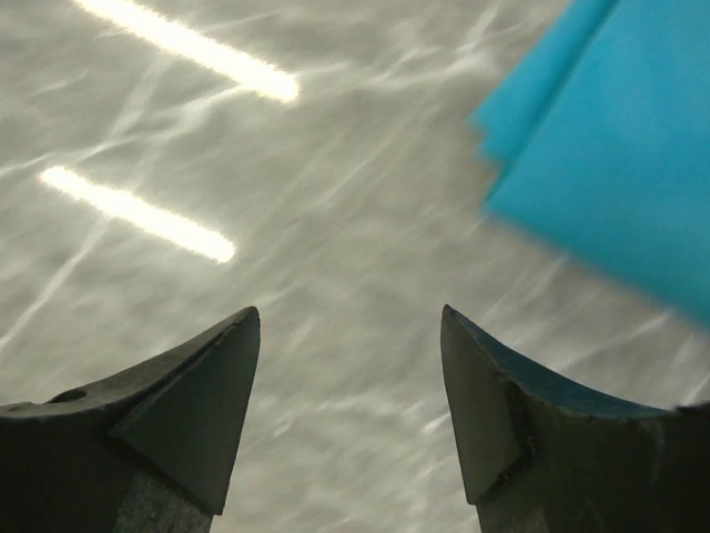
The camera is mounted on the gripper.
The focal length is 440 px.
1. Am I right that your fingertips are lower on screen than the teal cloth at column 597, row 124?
yes
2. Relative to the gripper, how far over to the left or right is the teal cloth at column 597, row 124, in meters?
0.103 to the right
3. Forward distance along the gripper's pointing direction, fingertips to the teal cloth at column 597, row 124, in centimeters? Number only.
8.0
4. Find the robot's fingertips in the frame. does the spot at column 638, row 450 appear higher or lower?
lower
